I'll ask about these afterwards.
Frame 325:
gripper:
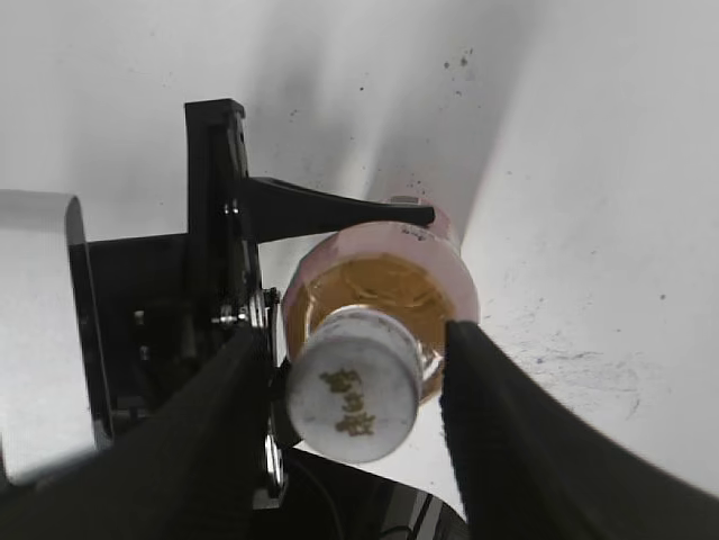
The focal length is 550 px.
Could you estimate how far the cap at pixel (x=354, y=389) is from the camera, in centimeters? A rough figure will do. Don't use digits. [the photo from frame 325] Twelve centimetres
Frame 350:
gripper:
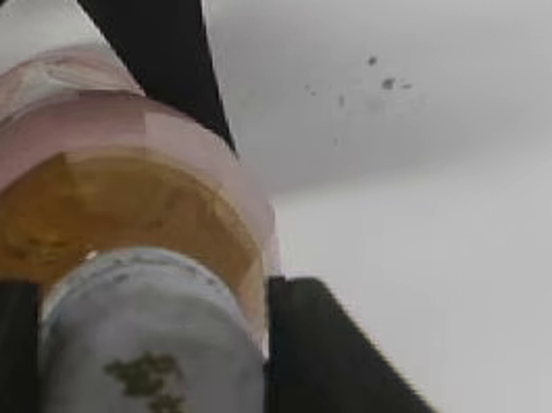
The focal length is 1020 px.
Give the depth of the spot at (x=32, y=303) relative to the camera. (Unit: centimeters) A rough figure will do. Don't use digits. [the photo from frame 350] Eleven centimetres
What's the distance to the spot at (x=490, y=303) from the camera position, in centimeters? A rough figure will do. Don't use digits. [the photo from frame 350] Thirty-seven centimetres
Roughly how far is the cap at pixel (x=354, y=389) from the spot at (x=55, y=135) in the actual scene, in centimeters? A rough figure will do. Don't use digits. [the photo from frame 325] Thirty-two centimetres
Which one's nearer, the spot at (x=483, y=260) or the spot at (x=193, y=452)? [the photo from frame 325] The spot at (x=193, y=452)
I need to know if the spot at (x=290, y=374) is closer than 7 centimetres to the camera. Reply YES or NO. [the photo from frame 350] NO
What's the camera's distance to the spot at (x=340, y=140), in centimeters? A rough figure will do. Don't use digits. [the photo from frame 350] Thirty-five centimetres
